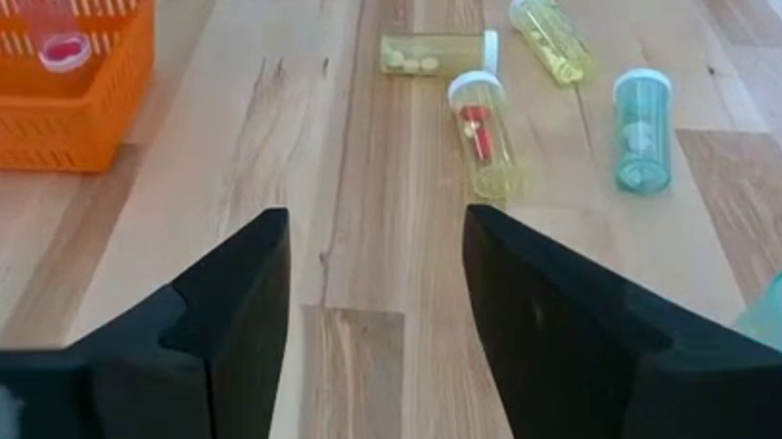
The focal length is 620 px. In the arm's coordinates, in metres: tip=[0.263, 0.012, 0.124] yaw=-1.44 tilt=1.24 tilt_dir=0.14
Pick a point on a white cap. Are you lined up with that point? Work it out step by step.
White cap: pixel (478, 75)
Spot straight below the gripper: below the picture
Offset right in the picture ≈ 0.062 m
Offset up in the picture ≈ 0.181 m
Picture right, in the arm's axes = (cos(yaw), sin(yaw)) = (cos(-1.44), sin(-1.44)) = (0.130, -0.991)
Picture up, in the arm's axes = (-sin(yaw), cos(yaw)) = (0.991, 0.130)
Move = offset right × picture right + offset up × picture up = 0.062 × (0.130, -0.991) + 0.181 × (0.991, 0.130) = (0.187, -0.038) m
Goal = tip + move = (0.263, 0.012) + (0.187, -0.038) = (0.450, -0.026) m
Length of the move = √(0.187² + (-0.038)²) = 0.191 m
Lined up (within 0.02 m)? 0.191 ≥ 0.02, so no
